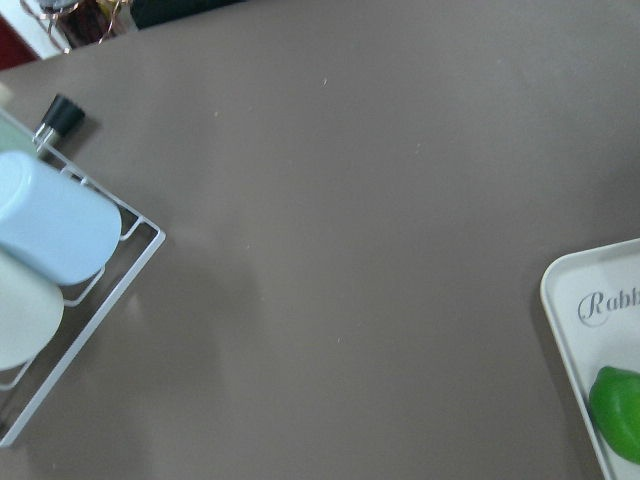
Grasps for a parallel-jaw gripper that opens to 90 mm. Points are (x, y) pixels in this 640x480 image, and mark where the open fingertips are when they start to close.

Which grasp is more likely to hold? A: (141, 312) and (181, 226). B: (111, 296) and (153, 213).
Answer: B

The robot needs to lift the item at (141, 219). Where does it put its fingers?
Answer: [[112, 232], [184, 225]]

